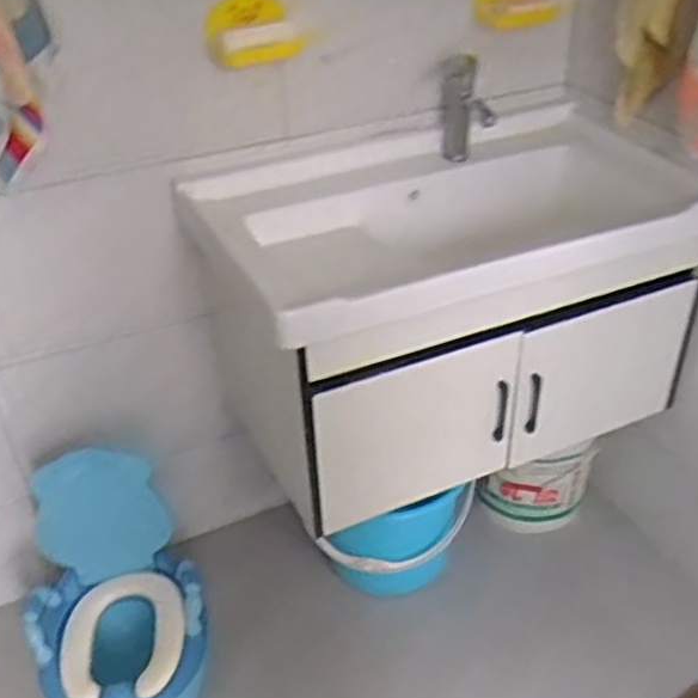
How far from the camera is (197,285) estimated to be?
5.272ft

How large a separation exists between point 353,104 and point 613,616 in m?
1.163

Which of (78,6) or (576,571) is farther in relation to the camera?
(576,571)

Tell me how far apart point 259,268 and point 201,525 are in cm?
78.3

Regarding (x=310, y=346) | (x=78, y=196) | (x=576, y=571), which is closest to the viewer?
(x=310, y=346)

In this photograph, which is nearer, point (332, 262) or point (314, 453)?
point (314, 453)

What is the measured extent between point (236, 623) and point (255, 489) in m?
0.292

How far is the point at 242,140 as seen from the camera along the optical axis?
5.287 feet

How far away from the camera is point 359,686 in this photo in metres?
1.643

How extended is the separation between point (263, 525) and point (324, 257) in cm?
65.1

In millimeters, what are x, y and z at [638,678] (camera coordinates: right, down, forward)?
(608, 690, 1669)

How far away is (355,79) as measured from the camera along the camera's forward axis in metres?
1.597

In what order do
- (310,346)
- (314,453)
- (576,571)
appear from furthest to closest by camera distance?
(576,571)
(314,453)
(310,346)

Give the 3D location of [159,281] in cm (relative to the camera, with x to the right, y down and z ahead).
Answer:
(-35.0, -11.9, 158.5)

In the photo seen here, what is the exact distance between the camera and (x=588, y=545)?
175.3 cm

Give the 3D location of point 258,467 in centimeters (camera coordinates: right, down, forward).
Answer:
(-19.7, 26.4, 181.7)

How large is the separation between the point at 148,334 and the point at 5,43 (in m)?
0.568

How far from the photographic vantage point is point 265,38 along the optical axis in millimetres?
1399

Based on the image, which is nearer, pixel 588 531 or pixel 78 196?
pixel 78 196

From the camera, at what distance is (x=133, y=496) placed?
149.9 centimetres

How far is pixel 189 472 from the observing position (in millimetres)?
1797

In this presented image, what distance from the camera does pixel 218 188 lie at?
1569mm

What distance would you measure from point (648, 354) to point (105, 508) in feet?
3.368
